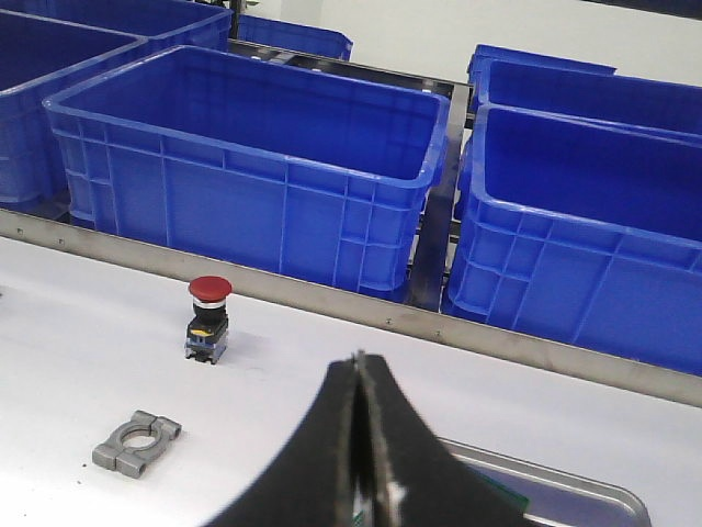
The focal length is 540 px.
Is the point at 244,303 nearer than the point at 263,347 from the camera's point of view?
No

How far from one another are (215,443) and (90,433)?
95mm

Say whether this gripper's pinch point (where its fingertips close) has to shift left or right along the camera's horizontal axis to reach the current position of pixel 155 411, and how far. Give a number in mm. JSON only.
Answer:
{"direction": "left", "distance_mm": 162}

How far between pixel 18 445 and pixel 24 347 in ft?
0.41

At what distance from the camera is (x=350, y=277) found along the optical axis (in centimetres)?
60.9

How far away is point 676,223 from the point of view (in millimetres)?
793

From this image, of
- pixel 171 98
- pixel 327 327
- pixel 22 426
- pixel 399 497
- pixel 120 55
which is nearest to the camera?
pixel 399 497

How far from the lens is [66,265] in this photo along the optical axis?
635mm

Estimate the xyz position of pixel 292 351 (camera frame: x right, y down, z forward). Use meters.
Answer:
(-0.056, 0.103, 0.551)

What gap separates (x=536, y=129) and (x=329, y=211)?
0.38 metres

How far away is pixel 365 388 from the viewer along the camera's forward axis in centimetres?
9.7

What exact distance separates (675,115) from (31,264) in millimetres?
1066

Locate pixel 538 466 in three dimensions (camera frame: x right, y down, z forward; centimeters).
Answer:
(15.6, 17.6, 44.6)

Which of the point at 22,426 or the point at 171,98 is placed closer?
the point at 22,426

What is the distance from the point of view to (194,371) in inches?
19.75

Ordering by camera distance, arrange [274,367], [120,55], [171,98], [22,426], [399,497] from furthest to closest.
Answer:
[171,98], [120,55], [274,367], [22,426], [399,497]

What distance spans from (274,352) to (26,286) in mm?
282

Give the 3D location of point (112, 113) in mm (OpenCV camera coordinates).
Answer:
(-299, -174, 692)

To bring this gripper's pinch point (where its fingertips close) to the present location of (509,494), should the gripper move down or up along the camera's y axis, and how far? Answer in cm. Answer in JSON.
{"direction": "down", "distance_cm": 15.6}

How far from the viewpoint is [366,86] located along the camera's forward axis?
0.80 metres

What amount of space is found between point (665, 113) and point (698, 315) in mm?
608

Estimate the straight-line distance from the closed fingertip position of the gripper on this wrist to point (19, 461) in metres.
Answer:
0.38

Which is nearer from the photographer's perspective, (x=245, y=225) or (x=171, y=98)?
(x=245, y=225)

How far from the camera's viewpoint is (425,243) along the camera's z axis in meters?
0.72

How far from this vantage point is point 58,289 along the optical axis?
23.18 inches

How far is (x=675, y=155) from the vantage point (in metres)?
0.75

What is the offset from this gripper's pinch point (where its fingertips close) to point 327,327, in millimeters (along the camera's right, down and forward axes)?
(-25, 53, 483)
